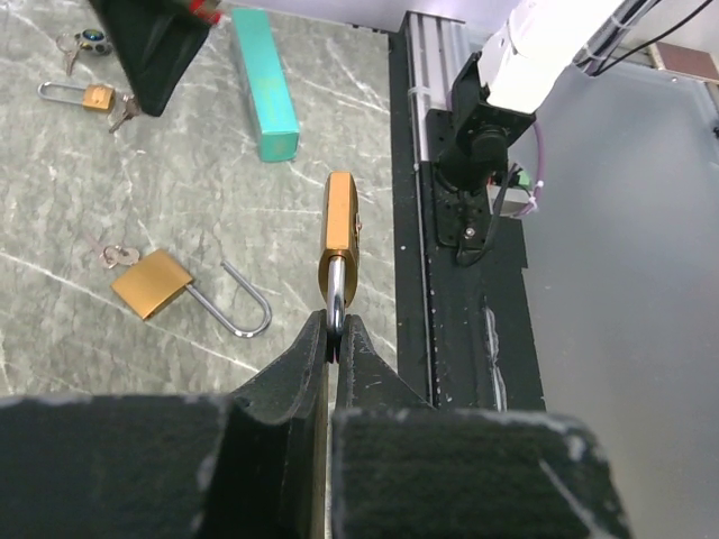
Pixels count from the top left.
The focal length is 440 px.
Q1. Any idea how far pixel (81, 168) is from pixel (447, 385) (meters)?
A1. 0.429

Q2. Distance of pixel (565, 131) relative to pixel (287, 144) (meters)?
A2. 0.405

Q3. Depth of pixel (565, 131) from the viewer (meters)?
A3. 0.622

